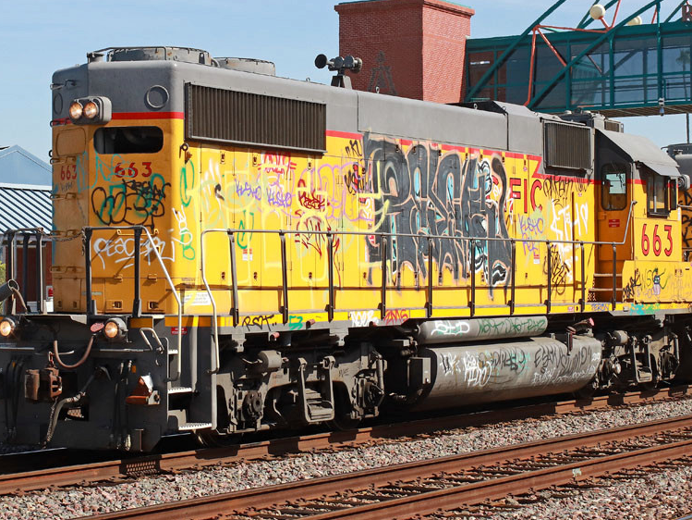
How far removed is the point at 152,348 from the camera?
10.2m

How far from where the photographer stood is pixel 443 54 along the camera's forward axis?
136 feet

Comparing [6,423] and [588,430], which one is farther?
[588,430]

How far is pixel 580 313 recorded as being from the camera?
15.3m

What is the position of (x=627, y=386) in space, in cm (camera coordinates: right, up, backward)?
(452, -202, -1706)

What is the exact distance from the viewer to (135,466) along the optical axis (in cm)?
1050

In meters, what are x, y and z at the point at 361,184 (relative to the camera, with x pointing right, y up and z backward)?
(0.19, 0.91, -12.80)

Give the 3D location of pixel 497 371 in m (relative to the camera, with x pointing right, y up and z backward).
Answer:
(1.94, -1.42, -13.59)

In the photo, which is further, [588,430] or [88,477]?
[588,430]

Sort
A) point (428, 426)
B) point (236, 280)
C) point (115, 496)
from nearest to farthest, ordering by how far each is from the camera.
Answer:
point (115, 496)
point (236, 280)
point (428, 426)

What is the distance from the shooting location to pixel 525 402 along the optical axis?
16736 millimetres

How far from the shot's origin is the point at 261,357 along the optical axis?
11040 mm

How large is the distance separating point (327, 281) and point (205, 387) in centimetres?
242

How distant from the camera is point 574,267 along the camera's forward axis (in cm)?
1553

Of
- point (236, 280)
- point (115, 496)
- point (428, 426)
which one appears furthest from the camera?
point (428, 426)

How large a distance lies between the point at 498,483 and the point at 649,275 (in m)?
7.77

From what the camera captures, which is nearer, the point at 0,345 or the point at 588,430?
the point at 0,345

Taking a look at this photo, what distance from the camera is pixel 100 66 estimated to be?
1102cm

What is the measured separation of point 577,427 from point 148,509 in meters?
7.37

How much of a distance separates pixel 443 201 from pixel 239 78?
3.53m

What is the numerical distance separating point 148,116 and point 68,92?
3.46ft

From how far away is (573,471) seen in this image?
408 inches

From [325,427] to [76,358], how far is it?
381 cm
